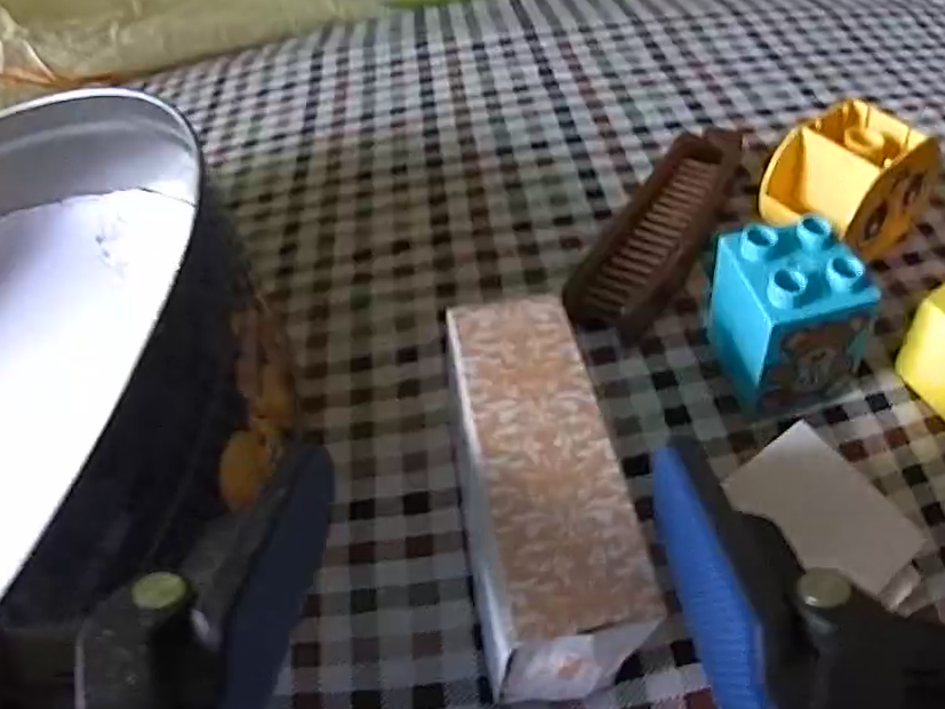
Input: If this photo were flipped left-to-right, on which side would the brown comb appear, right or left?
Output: left
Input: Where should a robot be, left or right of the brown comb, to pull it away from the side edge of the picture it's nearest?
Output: left
